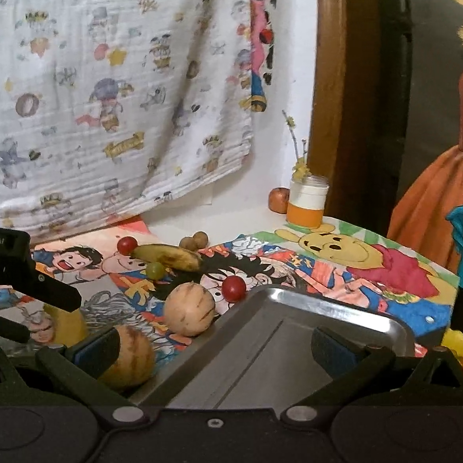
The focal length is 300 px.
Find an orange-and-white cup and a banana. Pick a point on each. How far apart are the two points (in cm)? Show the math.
Orange-and-white cup: pixel (307, 194), depth ≈ 57.6 cm
Banana: pixel (173, 257), depth ≈ 40.9 cm
Gap across the image ≈ 27.8 cm
Depth gap = 57.6 - 40.9 = 16.7 cm
Distance = √(gap across the image² + depth gap²) = √(27.8² + 16.7²) = 32.4 cm
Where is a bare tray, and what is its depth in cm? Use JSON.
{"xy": [252, 358], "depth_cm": 27.2}
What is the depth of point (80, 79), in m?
0.347
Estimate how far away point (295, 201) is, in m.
0.599
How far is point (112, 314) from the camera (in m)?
0.312
